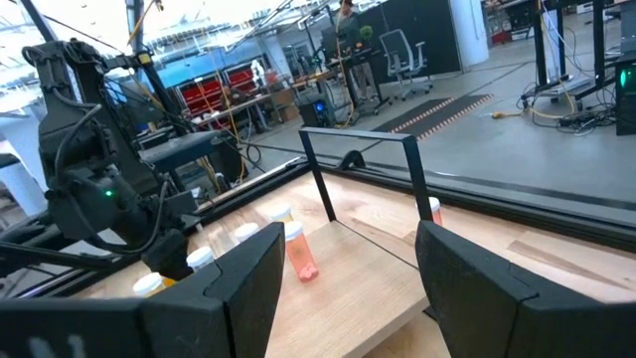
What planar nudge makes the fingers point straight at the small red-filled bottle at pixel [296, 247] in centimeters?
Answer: left 3.3; down 13.4
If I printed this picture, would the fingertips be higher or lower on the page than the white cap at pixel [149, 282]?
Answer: higher
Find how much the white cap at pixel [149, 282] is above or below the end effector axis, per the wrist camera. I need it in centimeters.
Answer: down 18.0
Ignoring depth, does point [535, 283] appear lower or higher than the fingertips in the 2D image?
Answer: lower
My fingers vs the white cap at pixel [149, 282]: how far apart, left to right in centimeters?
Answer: left 20.2
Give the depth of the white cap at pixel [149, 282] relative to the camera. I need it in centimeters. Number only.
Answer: 35.8
